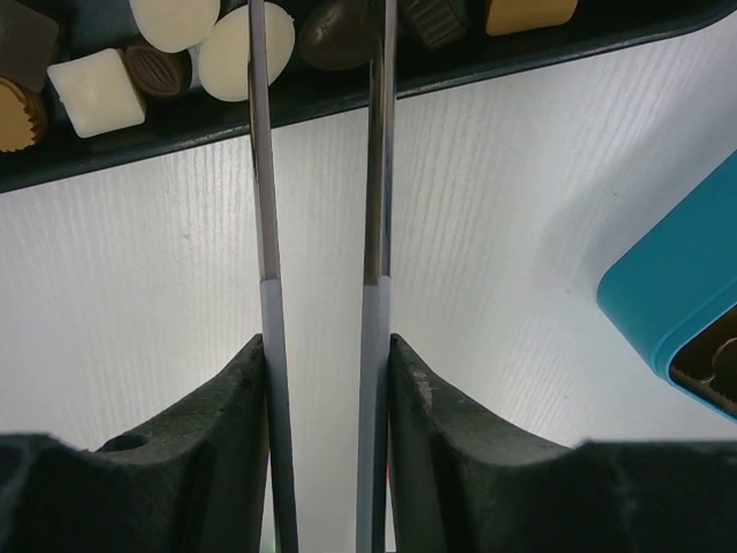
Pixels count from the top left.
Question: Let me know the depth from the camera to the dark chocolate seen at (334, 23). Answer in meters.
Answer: 0.174 m

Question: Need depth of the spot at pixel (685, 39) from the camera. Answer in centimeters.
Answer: 21.3 cm

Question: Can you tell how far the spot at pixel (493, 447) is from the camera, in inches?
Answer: 2.7 in

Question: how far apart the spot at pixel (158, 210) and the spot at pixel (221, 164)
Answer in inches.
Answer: 1.5 in

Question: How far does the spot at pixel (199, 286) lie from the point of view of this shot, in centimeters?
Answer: 24.9 cm

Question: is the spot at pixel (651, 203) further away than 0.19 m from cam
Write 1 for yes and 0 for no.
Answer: 1

